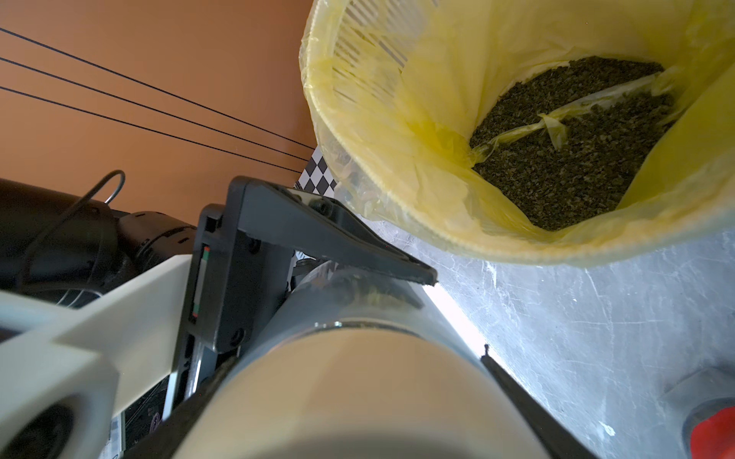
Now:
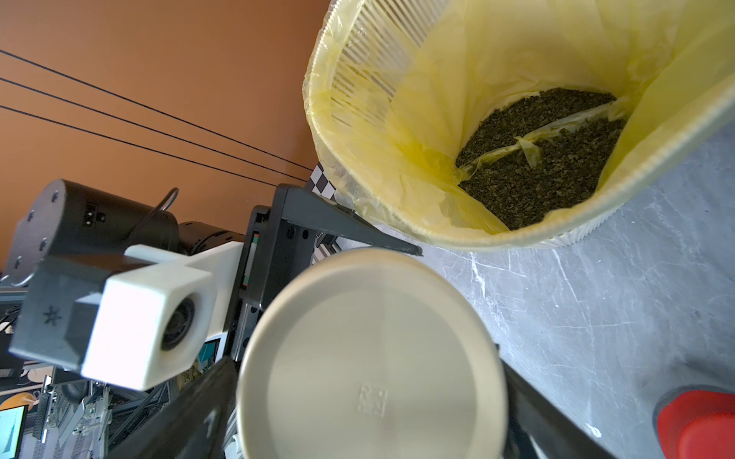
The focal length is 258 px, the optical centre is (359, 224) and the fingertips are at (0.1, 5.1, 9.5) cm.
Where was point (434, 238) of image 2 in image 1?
[460, 247]
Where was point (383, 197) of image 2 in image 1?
[394, 192]
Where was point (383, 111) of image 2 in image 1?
[393, 84]
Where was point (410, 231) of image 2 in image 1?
[429, 235]
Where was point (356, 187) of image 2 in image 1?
[362, 178]
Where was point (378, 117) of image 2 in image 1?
[386, 91]
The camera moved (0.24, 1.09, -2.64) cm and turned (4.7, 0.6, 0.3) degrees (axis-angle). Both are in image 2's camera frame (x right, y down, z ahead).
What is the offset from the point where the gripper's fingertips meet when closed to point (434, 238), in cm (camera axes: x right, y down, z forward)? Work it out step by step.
Match in image 1: (460, 247)
Lens distortion: small
With the camera's turn undone = (460, 247) rotated by (-4.7, -0.6, -0.3) degrees = (458, 268)
Parallax in y = 268 - 238 = 30 px
Pixels from centre = 268 - 224 = 44 px
Depth = (focal length * move down - pixels from centre * move ahead) / parallax = (258 * 1.09 - 44 * (-2.64)) / 30 = (281.22 - (-116.16)) / 30 = 397.38 / 30 = 13.2 cm
Right of the camera = (x - centre x) * depth / focal length = (434 - 359) * 13.2 / 258 = 3.8 cm
Down from the camera = (y - centre y) * depth / focal length = (238 - 224) * 13.2 / 258 = 0.7 cm
From the fingertips = (right, down, depth) - fingertips = (3.8, 0.7, 13.2) - (0.1, 5.1, 9.5) = (3.7, -4.4, 3.7) cm
Between the fingers? no
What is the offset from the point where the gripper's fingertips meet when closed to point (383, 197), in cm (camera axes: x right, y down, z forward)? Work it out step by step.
Match in image 1: (394, 192)
Lens distortion: small
With the camera's turn undone = (394, 192) rotated by (-4.7, -0.6, -0.3) degrees = (391, 213)
Parallax in y = 213 - 197 = 16 px
Pixels from centre = 213 - 224 = -11 px
Depth = (focal length * move down - pixels from centre * move ahead) / parallax = (258 * 1.09 - (-11) * (-2.64)) / 16 = (281.22 - 29.04) / 16 = 252.18 / 16 = 15.8 cm
Right of the camera: about 1.4 cm
Down from the camera: about -1.5 cm
From the fingertips = (right, down, depth) - fingertips = (1.4, -1.5, 15.8) - (0.1, 5.1, 9.5) = (1.3, -6.6, 6.3) cm
Between the fingers? no
